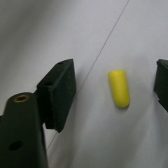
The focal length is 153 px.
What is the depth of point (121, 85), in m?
0.099
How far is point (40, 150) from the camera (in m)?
0.044
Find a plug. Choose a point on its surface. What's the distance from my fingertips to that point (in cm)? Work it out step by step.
Where the fingertips would meet: pixel (111, 77), depth ≈ 10.8 cm
Plug: pixel (119, 88), depth ≈ 9.9 cm
Forward = object depth − fingertip depth = 9.9 − 10.8 = -0.9 cm
Right of the fingertips ≈ 0.5 cm
Down from the fingertips ≈ 0.8 cm
Total distance = √(forward² + right² + down²) = √((-0.9)² + 0.5² + 0.8²) = 1.3 cm
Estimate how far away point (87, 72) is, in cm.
11.1
